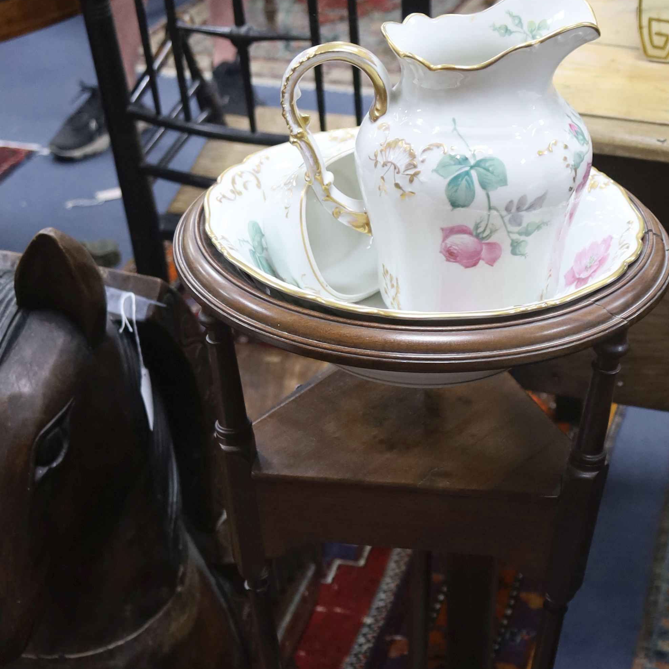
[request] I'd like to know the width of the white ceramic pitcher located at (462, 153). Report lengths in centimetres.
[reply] 23.3 centimetres
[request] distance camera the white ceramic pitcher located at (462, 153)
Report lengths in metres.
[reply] 0.997 metres
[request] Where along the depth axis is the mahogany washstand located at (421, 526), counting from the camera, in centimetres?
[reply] 118.8 centimetres
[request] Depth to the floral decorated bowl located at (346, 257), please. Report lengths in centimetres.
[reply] 116.3 centimetres
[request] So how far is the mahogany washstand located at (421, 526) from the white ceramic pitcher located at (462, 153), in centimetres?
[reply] 33.6 centimetres
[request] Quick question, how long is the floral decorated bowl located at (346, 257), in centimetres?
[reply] 34.5 centimetres
